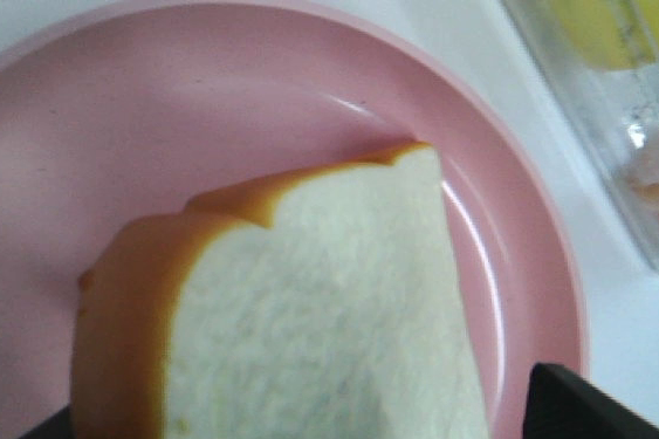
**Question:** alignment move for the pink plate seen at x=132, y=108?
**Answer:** In the wrist camera view, aligning the jaws with the pink plate takes a move of 5.7 cm left and 5.3 cm up.

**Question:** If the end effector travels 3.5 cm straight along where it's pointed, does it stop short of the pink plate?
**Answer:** Yes

